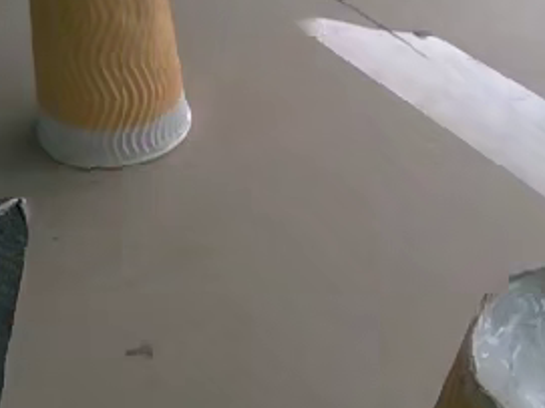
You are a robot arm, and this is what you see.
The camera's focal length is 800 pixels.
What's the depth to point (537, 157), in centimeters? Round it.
35 cm
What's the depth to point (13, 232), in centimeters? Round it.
10 cm
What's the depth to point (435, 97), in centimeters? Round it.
38 cm
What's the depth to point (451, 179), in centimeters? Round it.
34 cm
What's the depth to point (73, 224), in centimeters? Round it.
31 cm
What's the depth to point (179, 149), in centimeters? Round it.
35 cm
